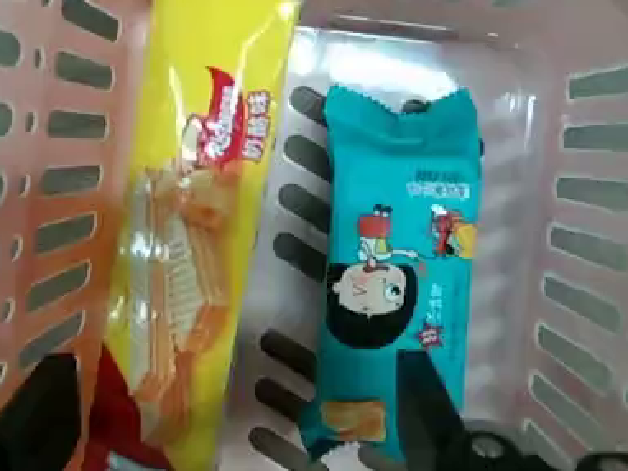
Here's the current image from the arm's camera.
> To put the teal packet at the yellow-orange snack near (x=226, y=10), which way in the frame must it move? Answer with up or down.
Up
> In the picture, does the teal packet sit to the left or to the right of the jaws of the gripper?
Right
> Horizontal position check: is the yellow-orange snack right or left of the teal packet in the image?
Left
